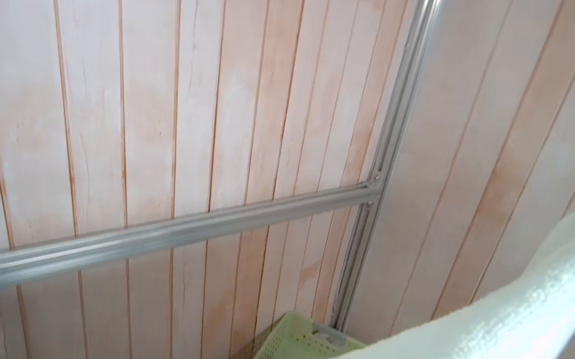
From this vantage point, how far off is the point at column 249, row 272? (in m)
0.728 m
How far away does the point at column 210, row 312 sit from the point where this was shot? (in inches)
27.0 in
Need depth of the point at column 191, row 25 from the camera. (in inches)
19.8 in
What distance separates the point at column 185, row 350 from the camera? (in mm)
671 mm
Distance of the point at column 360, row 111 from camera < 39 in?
yes
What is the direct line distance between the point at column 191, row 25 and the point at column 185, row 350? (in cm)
53.2 cm
